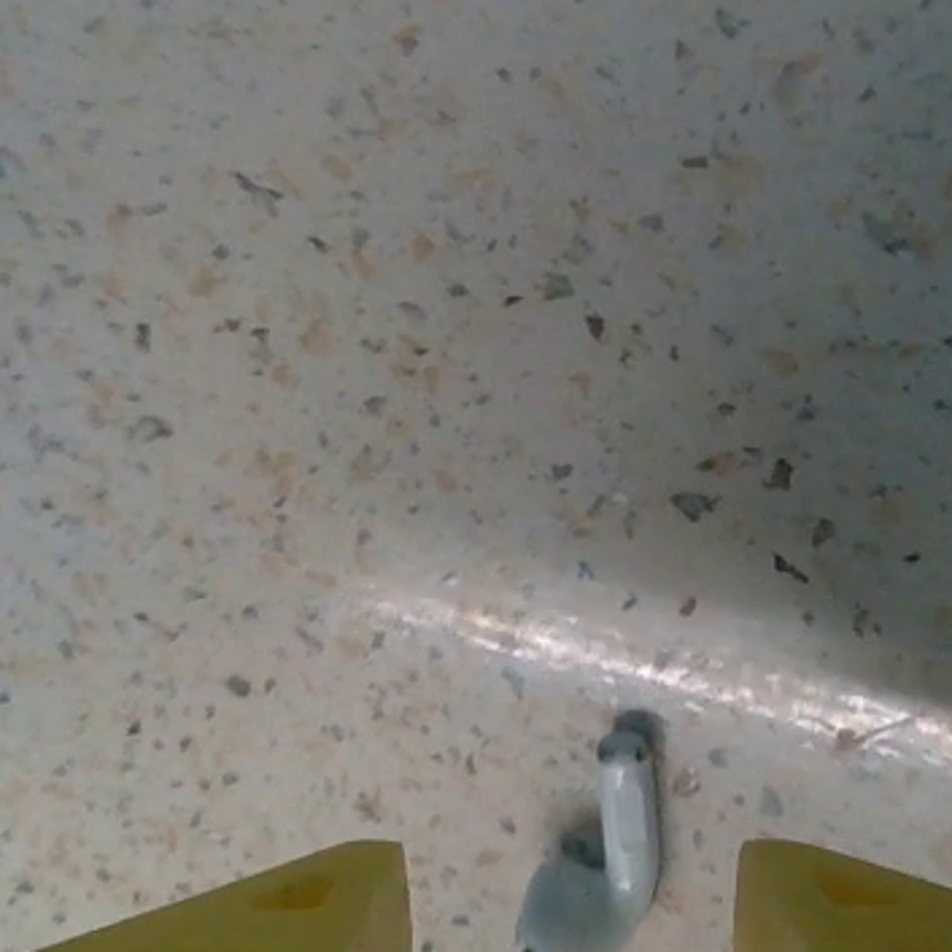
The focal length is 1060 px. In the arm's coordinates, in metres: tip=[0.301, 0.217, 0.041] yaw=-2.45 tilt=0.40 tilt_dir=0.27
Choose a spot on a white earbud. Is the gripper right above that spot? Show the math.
White earbud: at (589, 902)
Where the gripper would land: (666, 727)
Offset right in the image ≈ -0.007 m
Offset up in the image ≈ -0.021 m
Image right, in the arm's axes = (cos(yaw), sin(yaw)) = (cos(-2.45), sin(-2.45)) = (-0.770, -0.638)
Image up, in the arm's axes = (-sin(yaw), cos(yaw)) = (0.638, -0.770)
Move = offset right × image right + offset up × image up = -0.007 × (-0.770, -0.638) + (-0.021) × (0.638, -0.770) = (-0.008, 0.021) m
Goal = tip + move = (0.301, 0.217) + (-0.008, 0.021) = (0.293, 0.238) m
Length of the move = √((-0.008)² + 0.021²) = 0.022 m
Lined up (within 0.02 m)? 0.022 ≥ 0.02, so no
